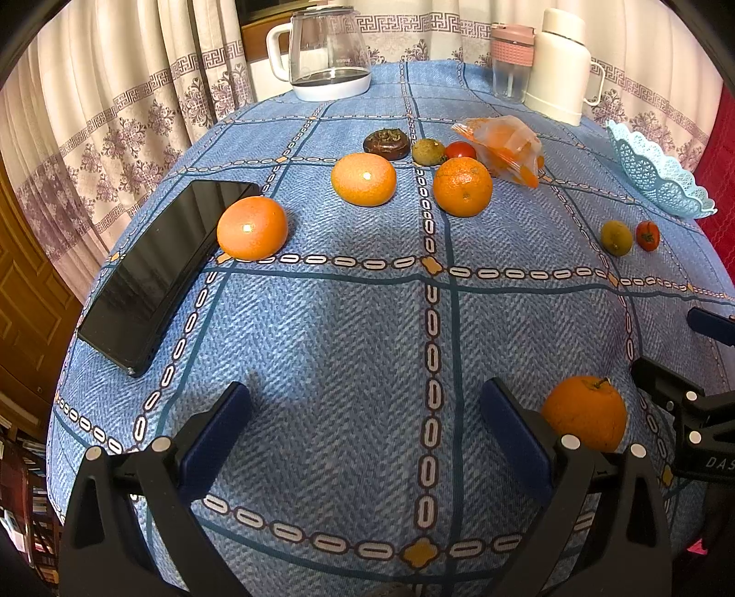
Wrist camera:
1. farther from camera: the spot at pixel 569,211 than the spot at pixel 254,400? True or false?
True
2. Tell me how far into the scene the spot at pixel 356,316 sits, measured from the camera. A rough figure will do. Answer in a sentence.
The spot at pixel 356,316 lies at roughly 0.13 m from the camera.
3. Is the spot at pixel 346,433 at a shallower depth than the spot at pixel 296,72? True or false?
True
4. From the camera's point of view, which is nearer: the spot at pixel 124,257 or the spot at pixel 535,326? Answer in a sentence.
Comparing the spot at pixel 124,257 with the spot at pixel 535,326, the nearer to the camera is the spot at pixel 535,326.
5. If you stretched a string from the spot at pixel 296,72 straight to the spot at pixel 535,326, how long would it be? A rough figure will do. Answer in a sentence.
The spot at pixel 296,72 and the spot at pixel 535,326 sit about 0.59 m from each other.
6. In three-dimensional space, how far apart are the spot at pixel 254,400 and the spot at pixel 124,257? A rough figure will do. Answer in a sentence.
Measured point to point, the spot at pixel 254,400 and the spot at pixel 124,257 are 0.16 m apart.
